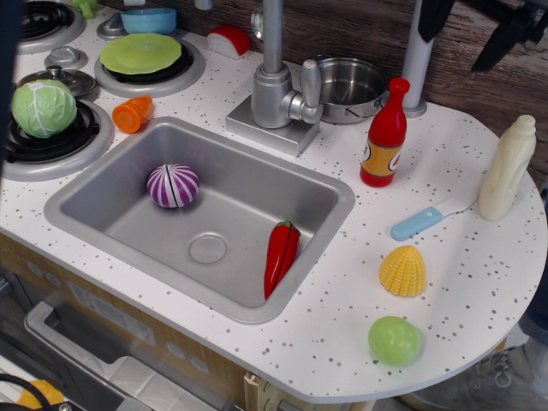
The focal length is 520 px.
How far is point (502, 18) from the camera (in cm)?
36.4
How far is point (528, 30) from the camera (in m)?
0.357
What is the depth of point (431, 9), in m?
0.385
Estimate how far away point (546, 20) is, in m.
0.347
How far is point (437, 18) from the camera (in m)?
0.407
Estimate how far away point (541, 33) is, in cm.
35.3
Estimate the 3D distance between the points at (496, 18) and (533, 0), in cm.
3.0
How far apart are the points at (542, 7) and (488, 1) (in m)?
0.038
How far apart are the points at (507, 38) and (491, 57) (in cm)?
2.1
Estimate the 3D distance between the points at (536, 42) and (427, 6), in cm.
8.0
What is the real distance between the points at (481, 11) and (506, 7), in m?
0.016
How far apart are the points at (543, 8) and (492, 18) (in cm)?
3.6
